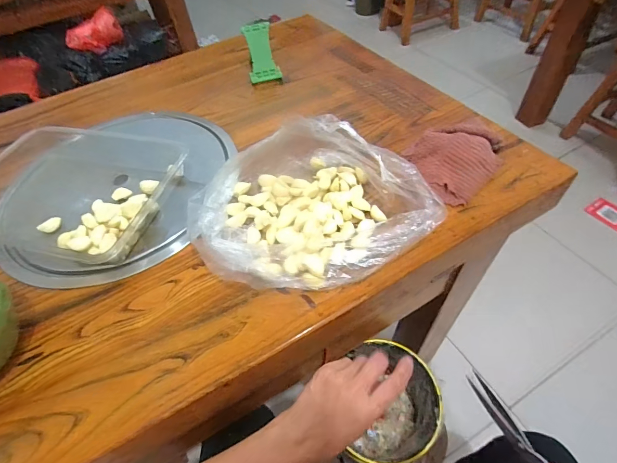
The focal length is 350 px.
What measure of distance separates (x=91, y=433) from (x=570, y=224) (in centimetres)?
205.4

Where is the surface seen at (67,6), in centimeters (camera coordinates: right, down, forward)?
(-118.9, -111.2, 172.4)

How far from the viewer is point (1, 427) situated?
0.355 metres

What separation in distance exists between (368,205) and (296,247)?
12.4cm

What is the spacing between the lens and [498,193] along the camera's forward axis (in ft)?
1.624

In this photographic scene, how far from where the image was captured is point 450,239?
0.458 metres

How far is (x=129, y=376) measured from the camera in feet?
1.259

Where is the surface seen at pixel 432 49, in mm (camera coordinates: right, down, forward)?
(741, -1091, 2093)

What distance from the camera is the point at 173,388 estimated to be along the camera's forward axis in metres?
0.371

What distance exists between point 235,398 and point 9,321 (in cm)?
26.4

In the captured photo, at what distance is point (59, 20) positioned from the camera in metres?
1.726

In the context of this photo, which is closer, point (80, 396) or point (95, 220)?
point (80, 396)

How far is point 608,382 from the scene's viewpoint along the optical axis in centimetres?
129.4

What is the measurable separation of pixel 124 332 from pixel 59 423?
103mm

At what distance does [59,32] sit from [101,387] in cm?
205.9

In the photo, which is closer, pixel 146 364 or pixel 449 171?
pixel 146 364

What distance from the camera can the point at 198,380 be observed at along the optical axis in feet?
1.225

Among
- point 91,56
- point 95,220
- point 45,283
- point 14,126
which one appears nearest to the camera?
point 95,220

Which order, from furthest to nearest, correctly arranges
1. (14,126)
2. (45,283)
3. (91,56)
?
(91,56) > (14,126) > (45,283)

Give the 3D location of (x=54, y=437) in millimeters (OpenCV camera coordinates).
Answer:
(-256, 207, 351)

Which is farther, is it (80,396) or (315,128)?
(315,128)

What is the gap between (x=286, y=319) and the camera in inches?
16.09

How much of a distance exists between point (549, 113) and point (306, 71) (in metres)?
1.497
